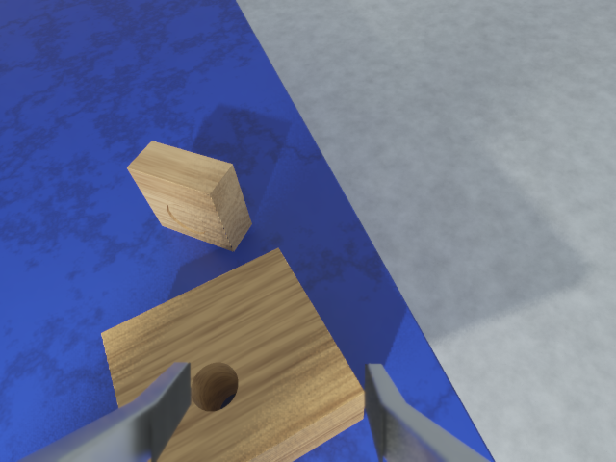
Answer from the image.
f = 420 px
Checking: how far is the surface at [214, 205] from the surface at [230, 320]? 11.9 centimeters
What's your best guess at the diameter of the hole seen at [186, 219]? 4.7 centimeters
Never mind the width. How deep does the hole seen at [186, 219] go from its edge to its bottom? 0.3 centimeters
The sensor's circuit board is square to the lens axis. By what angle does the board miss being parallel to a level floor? 37 deg
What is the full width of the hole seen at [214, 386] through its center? 3.4 centimeters
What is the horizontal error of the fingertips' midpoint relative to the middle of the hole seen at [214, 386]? 8.7 centimeters
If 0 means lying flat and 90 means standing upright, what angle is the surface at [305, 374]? 0 deg
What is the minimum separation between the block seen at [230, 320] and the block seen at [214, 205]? 7.3 centimeters
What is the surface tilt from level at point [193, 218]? 87 deg
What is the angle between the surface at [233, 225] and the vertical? 0 deg
